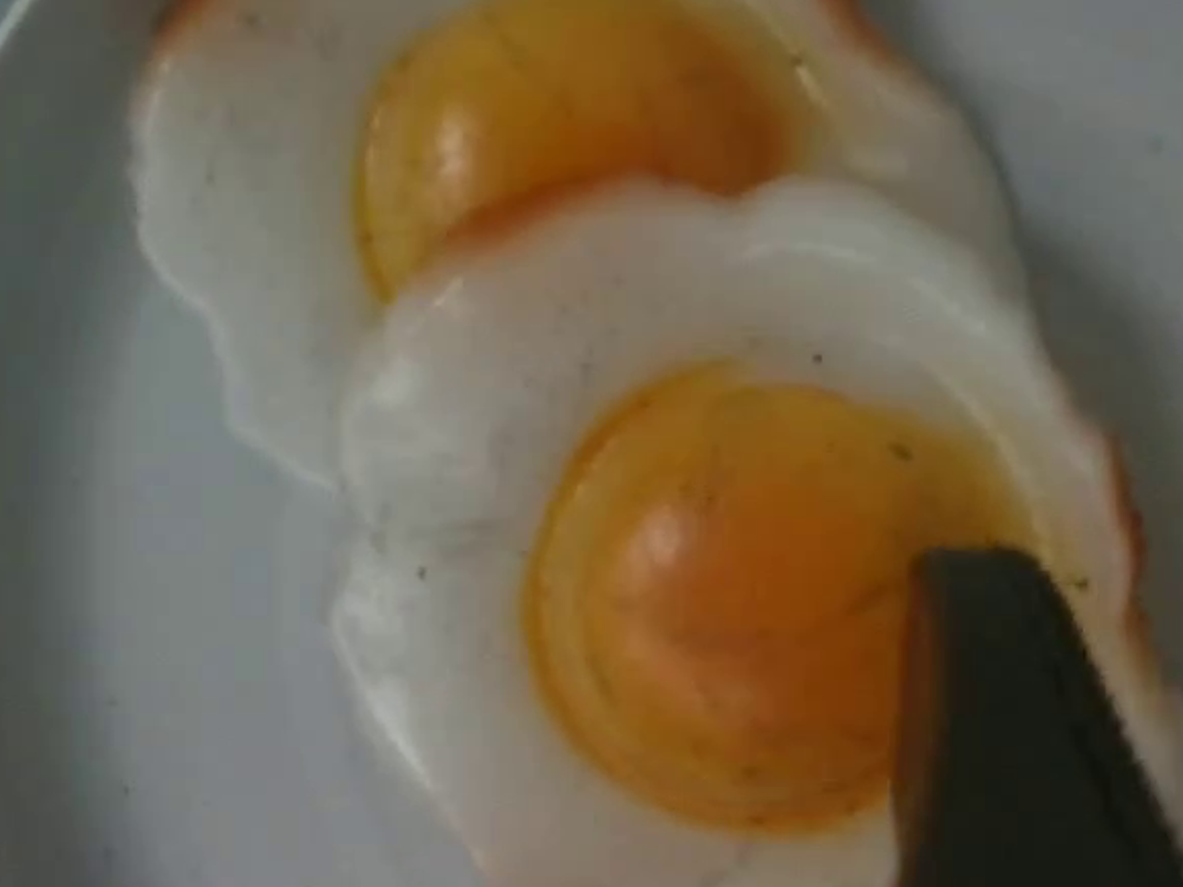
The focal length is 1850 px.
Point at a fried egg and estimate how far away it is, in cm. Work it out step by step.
Position in the image: (537, 21)
Endpoints: (137, 218), (862, 17)
Size in pixels = sqrt((862 - 137)^2 + (218 - 17)^2) = 752 px
Physical size ≈ 7.0 cm
Depth = focal length * physical size / size in pixels = 1850 * 7.0 / 752 = 17.2 cm
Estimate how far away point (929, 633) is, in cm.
10.6
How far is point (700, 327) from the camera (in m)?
0.16
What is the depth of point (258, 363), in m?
0.18
